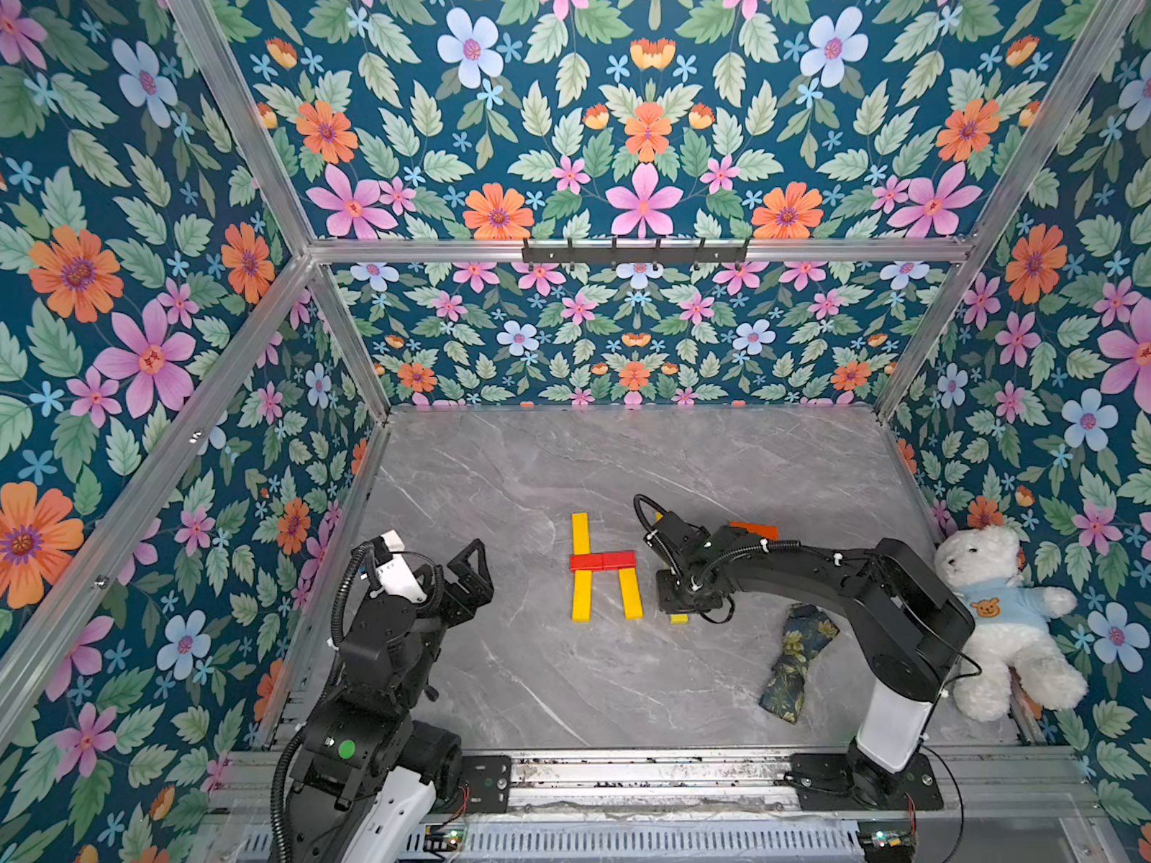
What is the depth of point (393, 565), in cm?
60.6
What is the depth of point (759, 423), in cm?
121.6
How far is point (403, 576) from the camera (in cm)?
60.5
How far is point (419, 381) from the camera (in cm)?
120.3
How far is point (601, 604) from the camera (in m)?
0.927
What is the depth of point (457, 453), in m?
1.139
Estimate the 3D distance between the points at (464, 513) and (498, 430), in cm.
22.6
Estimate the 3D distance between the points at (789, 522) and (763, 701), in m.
0.355
